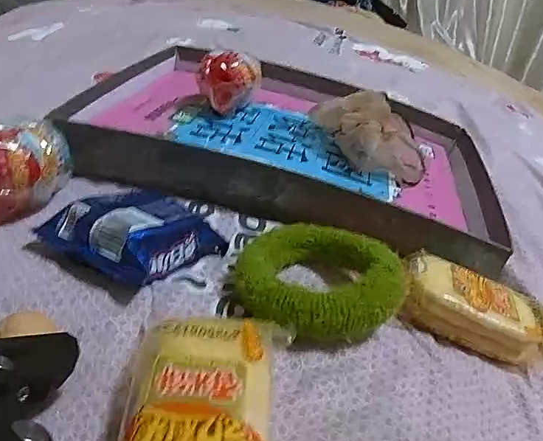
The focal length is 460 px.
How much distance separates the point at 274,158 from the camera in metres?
0.33

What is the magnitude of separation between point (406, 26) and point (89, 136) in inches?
94.31

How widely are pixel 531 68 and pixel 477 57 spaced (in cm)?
35.8

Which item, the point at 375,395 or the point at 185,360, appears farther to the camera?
the point at 375,395

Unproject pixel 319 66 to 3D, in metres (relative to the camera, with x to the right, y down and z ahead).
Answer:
(0.062, -0.198, 0.552)

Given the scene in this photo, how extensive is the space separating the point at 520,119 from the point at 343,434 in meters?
0.73

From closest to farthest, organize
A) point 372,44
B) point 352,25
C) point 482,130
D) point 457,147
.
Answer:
point 457,147 < point 482,130 < point 372,44 < point 352,25

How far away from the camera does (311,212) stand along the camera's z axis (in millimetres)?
261

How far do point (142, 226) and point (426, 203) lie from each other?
217 mm

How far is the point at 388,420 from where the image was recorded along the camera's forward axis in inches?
5.91

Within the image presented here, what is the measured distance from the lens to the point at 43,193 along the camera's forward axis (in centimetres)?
22.5

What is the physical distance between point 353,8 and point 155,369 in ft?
6.37

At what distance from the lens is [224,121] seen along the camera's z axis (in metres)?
0.37

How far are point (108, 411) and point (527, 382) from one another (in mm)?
194

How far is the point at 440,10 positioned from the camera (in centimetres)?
216.4

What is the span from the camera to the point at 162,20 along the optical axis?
0.65 m

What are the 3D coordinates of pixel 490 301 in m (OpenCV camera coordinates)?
(0.110, 0.034, 0.206)

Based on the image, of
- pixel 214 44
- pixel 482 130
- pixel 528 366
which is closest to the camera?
pixel 528 366

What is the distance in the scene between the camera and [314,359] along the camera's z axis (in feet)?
0.56

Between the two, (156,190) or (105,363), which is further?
(156,190)

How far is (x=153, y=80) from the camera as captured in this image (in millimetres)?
419

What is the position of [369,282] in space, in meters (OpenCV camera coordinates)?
(0.040, 0.024, 0.181)

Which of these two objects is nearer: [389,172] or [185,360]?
[185,360]
